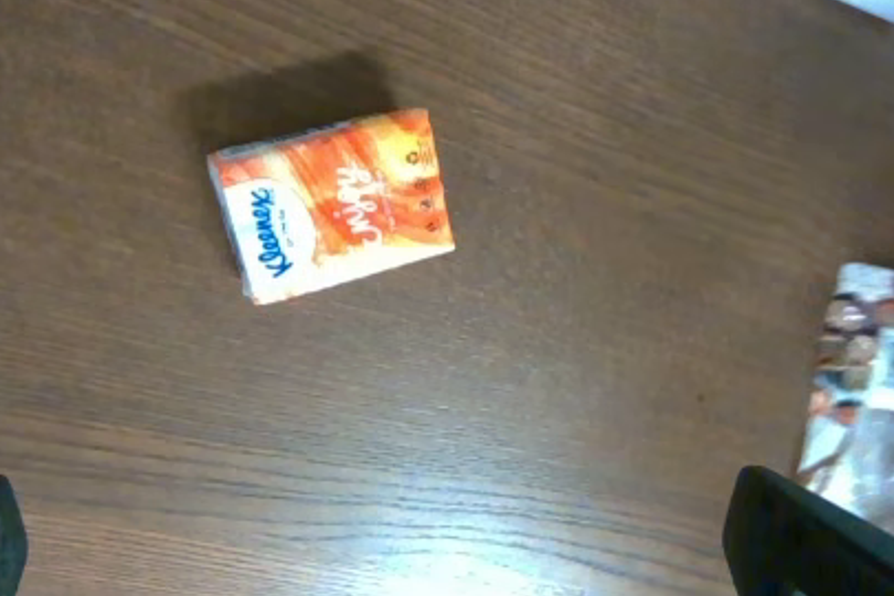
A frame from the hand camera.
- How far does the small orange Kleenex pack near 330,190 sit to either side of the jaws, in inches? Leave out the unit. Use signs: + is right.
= -0.6
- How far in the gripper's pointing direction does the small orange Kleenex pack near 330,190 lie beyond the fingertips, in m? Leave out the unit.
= 0.155
